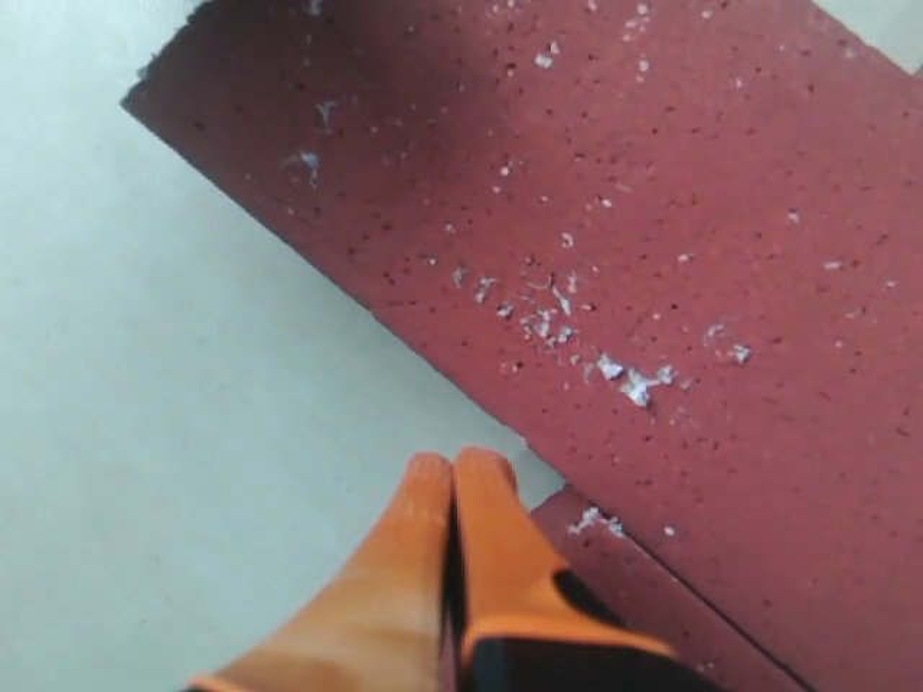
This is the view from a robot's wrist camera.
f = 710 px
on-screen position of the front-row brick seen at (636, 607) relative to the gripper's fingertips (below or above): Below
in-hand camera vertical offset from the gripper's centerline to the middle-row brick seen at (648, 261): Up: 2.7 cm
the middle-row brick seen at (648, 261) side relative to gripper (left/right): Right
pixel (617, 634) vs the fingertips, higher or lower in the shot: Lower
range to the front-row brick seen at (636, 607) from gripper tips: 6.8 cm
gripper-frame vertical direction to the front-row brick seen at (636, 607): Down
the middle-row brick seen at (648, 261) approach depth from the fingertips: 5.4 cm
